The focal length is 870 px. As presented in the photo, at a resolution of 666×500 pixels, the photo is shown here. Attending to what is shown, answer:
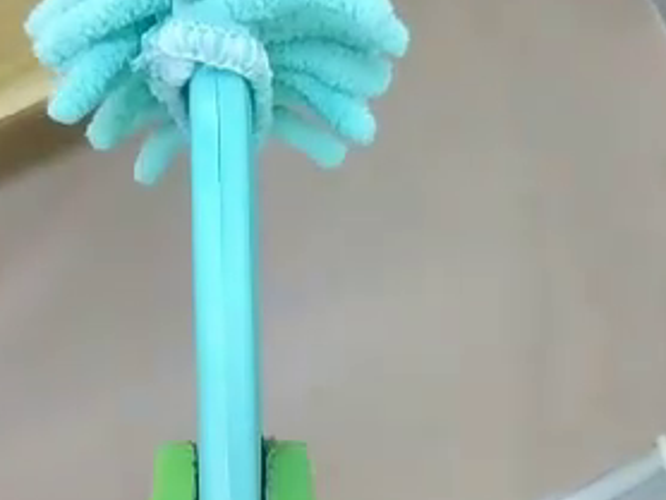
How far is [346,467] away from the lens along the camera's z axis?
664mm

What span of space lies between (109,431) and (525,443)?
0.331 m

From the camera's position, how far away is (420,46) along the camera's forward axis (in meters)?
0.720

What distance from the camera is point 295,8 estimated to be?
4.93 inches

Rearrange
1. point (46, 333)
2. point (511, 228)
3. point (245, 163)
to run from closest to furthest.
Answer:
1. point (245, 163)
2. point (46, 333)
3. point (511, 228)

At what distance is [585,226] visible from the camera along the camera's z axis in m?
0.714

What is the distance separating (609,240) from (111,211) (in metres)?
0.413

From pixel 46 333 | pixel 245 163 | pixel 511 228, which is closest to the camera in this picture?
pixel 245 163

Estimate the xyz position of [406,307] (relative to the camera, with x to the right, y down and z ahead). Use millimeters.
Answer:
(58, 45, 687)

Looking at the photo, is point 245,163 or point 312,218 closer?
point 245,163

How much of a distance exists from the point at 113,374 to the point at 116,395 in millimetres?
17

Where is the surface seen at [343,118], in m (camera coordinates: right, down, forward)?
(0.002, -0.022, 0.146)

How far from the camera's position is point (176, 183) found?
26.81 inches

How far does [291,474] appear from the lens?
0.131 meters

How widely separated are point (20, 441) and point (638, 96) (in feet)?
1.961

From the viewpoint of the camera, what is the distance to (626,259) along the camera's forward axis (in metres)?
0.714

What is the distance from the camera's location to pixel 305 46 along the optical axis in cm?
13.6

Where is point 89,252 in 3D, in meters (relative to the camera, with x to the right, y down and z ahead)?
(-0.190, 0.002, 0.666)

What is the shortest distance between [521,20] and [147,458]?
1.582 feet

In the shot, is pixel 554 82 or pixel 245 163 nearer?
pixel 245 163

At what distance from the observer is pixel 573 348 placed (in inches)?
27.49

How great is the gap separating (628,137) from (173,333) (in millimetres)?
421

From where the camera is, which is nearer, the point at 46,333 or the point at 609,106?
the point at 46,333
